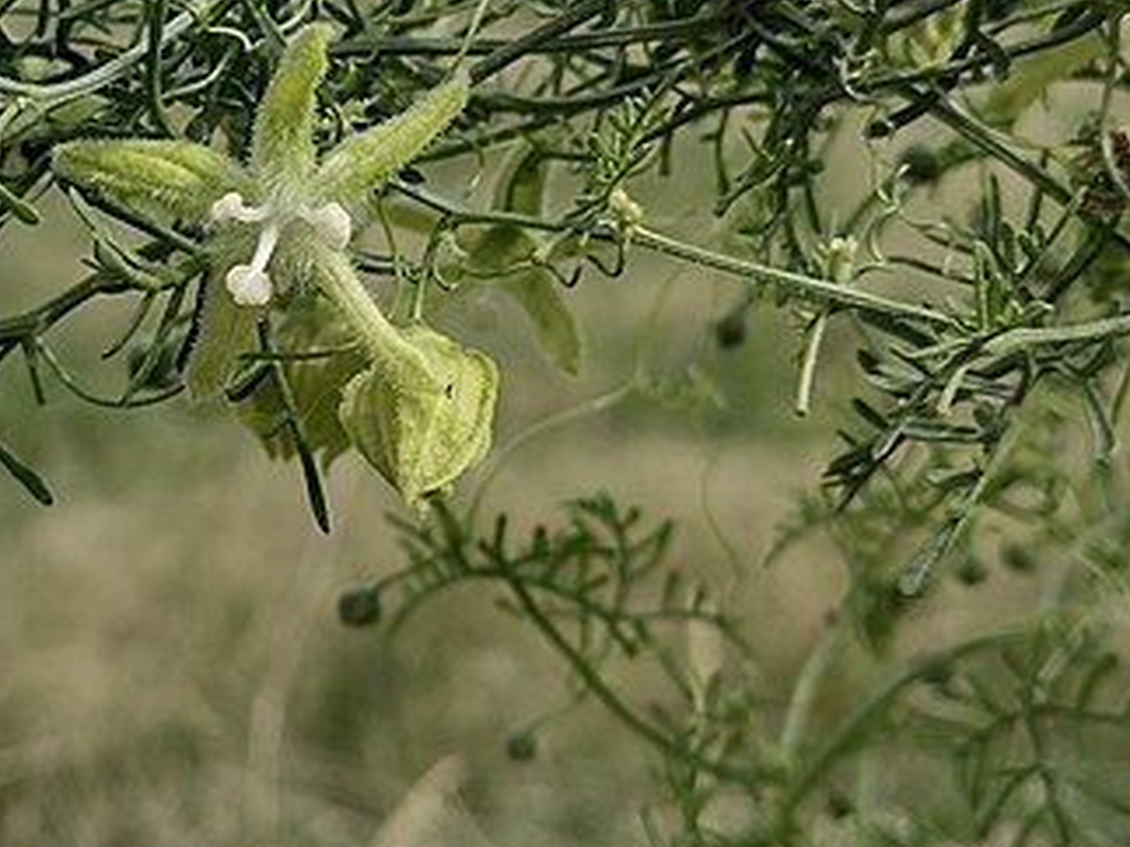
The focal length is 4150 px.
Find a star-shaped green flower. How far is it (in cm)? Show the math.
Position in the image: (309, 257)
Edges: (197, 141), (467, 467)
Size in the image = √((467 − 197)² + (467 − 141)²) = 423 px
Actual size ≈ 5.1 cm
Depth = focal length × actual size ÷ size in the image = 4150 × 5.1 ÷ 423 = 50.0 cm
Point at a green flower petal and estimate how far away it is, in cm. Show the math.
Position in the image: (152, 173)
Edges: (54, 162), (246, 183)
Size in the image = √((246 − 54)² + (183 − 162)²) = 193 px
Actual size ≈ 2.3 cm
Depth = focal length × actual size ÷ size in the image = 4150 × 2.3 ÷ 193 = 49.5 cm
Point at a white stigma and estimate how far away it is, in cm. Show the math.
Position in the image: (271, 239)
Edges: (229, 271), (341, 208)
Size in the image = √((341 − 229)² + (271 − 208)²) = 129 px
Actual size ≈ 1.5 cm
Depth = focal length × actual size ÷ size in the image = 4150 × 1.5 ÷ 129 = 48.3 cm
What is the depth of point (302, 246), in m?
0.499
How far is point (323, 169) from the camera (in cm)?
49.8
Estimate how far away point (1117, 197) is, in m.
0.594
